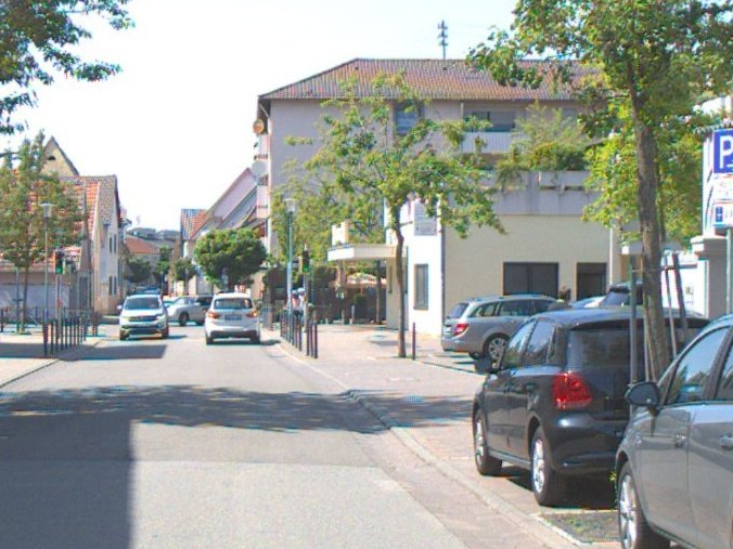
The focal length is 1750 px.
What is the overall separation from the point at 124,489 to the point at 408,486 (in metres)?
2.41

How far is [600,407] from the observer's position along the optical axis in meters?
13.1

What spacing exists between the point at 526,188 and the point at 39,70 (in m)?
32.4

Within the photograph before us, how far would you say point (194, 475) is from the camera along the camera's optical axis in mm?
15620

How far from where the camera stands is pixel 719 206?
17.4 m

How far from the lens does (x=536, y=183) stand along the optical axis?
59.1 m

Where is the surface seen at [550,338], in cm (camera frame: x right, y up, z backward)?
(138, -46, -1332)

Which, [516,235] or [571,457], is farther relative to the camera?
[516,235]

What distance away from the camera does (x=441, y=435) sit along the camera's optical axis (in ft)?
64.1

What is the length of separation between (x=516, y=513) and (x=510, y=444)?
2056 mm

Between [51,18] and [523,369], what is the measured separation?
1376 cm

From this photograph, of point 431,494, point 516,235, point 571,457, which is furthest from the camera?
point 516,235

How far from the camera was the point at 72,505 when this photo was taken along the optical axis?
13.8 meters

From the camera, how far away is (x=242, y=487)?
1475cm

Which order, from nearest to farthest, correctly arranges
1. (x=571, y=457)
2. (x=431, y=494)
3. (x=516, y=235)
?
1. (x=571, y=457)
2. (x=431, y=494)
3. (x=516, y=235)

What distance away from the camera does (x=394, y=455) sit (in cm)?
1794

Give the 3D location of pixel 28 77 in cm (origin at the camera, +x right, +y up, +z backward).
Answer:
(-554, 308, -2843)

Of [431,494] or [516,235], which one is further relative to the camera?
[516,235]

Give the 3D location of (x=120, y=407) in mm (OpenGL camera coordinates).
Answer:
(-3432, -1780, -24270)

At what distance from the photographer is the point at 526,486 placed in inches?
574

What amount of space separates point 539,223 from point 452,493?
44.7 m

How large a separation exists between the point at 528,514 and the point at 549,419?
107 centimetres
